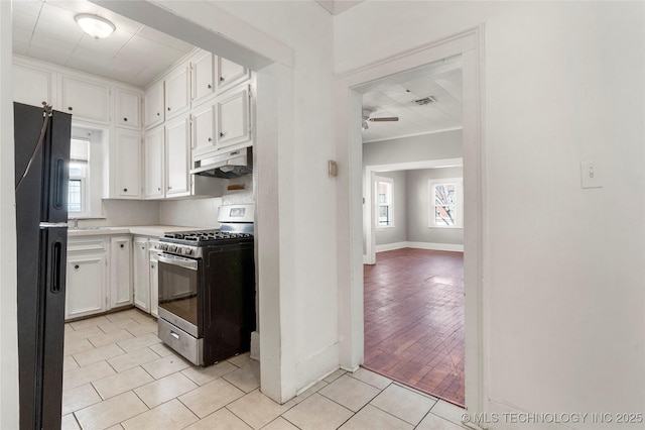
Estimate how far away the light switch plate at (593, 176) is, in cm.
136.3
